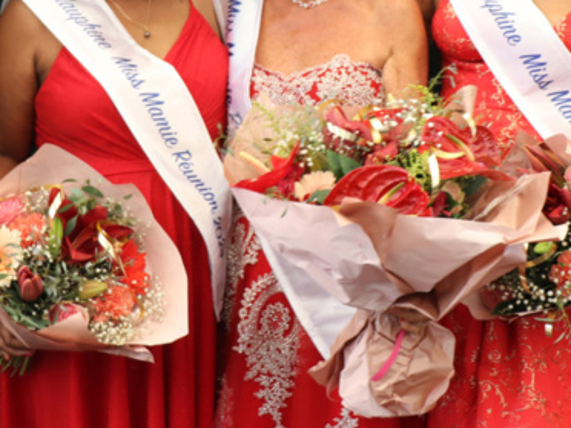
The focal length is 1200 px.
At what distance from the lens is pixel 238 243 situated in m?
2.33

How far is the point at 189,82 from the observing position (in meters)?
2.35

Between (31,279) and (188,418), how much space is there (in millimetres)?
443

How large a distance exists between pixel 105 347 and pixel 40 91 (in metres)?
0.54

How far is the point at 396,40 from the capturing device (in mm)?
2287

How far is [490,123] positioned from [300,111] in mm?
444

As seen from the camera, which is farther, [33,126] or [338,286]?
[33,126]

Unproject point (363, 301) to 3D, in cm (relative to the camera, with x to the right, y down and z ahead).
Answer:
(12, 14, 191)

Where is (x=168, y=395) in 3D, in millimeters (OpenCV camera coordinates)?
(-220, 340, 2302)

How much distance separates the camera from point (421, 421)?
2205mm

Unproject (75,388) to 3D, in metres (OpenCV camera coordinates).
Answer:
(-0.37, 0.31, 2.20)

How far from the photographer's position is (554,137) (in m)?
1.96

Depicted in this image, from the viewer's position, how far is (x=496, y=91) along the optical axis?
2248mm

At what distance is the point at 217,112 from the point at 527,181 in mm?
775

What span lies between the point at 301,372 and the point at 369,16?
27.4 inches

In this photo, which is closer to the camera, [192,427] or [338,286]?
[338,286]

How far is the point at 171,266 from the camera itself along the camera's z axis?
2.21 metres

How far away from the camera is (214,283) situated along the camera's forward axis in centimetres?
231

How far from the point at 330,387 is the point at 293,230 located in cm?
32

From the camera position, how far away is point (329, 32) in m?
2.32
